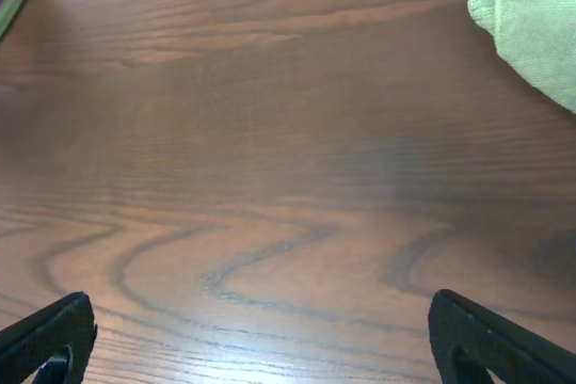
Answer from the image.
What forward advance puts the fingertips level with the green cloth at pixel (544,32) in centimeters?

18.1 centimeters

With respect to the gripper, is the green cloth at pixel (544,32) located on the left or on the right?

right

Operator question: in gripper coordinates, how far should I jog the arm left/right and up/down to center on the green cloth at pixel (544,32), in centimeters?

19.1 centimeters right and 7.2 centimeters up

